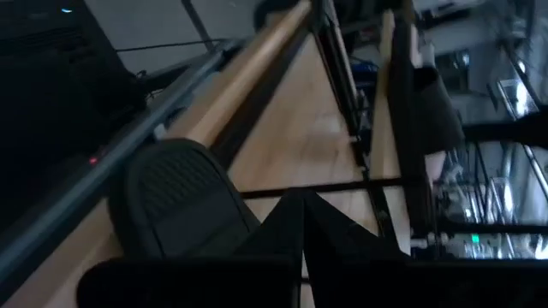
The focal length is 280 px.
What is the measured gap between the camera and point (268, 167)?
1.148ft

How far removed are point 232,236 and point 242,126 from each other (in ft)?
0.407

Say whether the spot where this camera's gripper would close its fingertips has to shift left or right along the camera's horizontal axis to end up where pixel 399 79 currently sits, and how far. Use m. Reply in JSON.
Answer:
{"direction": "right", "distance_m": 0.128}

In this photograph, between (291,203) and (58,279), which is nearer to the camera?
(291,203)

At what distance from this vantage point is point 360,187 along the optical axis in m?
0.229

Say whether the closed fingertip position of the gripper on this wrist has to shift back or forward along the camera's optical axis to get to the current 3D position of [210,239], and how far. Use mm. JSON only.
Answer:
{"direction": "forward", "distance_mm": 75}

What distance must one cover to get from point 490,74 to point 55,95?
400.9 centimetres

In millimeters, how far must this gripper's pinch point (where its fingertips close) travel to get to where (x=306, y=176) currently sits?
343

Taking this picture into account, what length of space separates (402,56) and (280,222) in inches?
12.70

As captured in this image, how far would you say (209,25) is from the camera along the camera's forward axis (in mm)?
1522

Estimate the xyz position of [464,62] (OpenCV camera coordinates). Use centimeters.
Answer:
(224.8, -112.1, 327.2)

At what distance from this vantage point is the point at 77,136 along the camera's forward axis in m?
0.473

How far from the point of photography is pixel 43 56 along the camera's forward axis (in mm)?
433

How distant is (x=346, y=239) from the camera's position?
2.61 inches

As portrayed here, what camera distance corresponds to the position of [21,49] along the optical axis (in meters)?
0.410

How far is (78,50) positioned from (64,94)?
0.086 metres

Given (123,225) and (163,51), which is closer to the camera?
(123,225)

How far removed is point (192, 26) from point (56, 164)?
1.200 metres

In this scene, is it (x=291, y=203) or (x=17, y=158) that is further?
(x=17, y=158)

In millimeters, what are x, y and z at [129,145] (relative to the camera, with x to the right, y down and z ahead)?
(-275, -21, 519)

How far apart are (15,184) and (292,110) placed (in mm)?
422

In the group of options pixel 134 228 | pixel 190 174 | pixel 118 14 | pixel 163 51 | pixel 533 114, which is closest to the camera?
pixel 134 228

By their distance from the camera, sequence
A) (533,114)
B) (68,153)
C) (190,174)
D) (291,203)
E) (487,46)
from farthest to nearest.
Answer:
1. (487,46)
2. (533,114)
3. (68,153)
4. (190,174)
5. (291,203)

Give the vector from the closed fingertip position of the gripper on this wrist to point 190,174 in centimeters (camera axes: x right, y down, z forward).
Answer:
(-6.8, -0.7, 7.9)

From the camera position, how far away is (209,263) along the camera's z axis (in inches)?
1.38

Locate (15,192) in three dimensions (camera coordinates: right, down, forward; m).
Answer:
(-0.381, 0.052, 0.402)

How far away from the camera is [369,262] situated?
0.052 m
